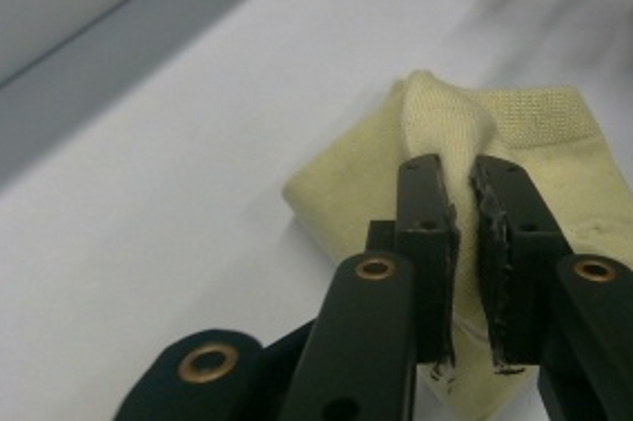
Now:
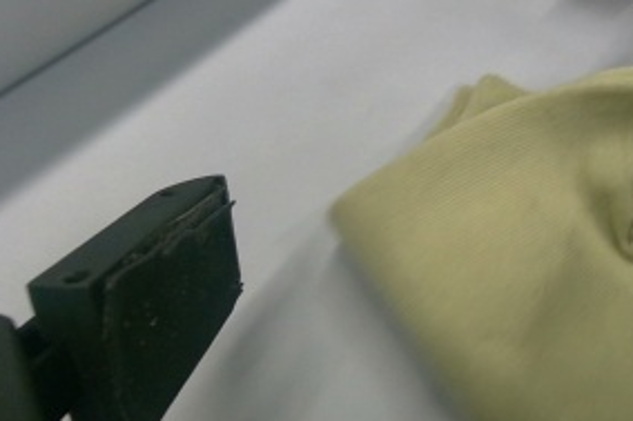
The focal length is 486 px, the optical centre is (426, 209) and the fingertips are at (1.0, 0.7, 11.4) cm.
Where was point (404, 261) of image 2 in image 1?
[337, 228]
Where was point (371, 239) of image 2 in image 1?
[312, 211]
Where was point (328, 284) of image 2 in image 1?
[286, 247]
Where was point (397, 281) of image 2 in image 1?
[334, 245]
